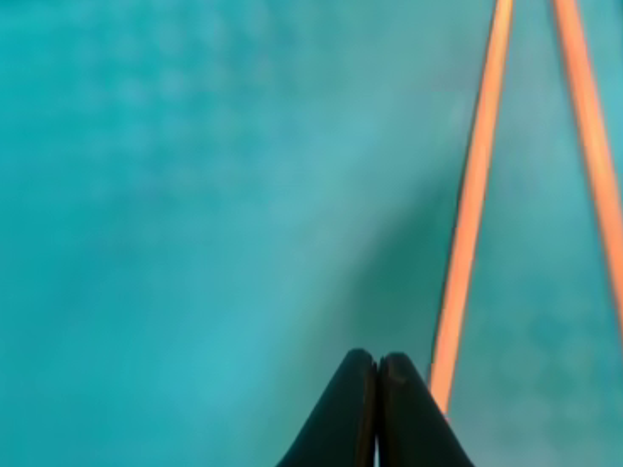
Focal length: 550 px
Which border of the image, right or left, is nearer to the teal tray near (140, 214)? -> left
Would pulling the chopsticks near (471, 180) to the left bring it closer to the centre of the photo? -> yes
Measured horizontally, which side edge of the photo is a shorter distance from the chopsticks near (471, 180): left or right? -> right
